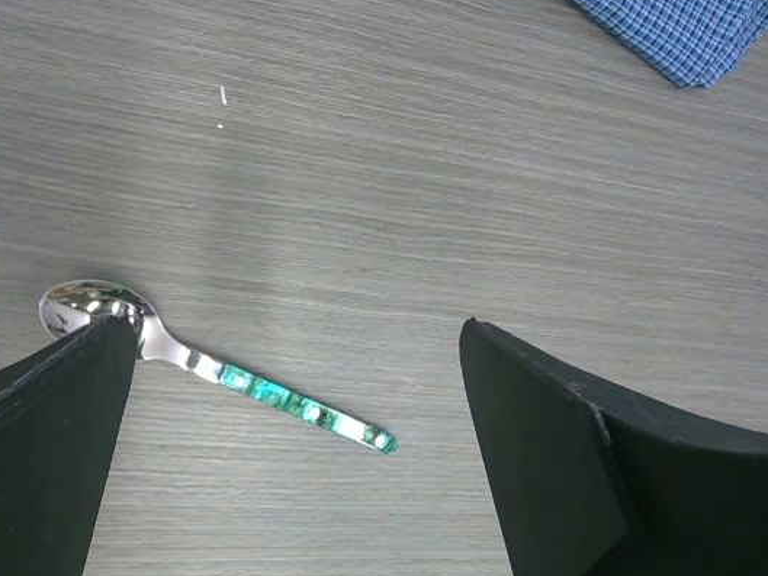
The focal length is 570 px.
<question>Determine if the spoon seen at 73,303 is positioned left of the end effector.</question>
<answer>yes</answer>
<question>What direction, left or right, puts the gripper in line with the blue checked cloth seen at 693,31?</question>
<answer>right</answer>
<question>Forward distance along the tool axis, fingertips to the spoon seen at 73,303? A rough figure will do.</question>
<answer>8 centimetres</answer>
